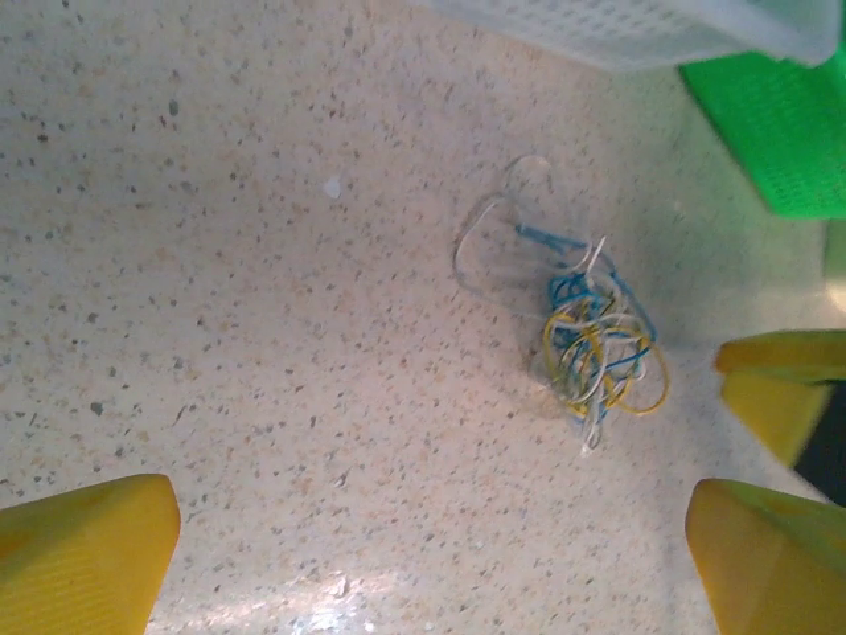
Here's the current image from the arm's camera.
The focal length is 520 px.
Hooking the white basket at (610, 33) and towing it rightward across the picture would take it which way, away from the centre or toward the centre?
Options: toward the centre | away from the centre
away from the centre

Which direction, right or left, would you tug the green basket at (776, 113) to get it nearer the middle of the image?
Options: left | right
left

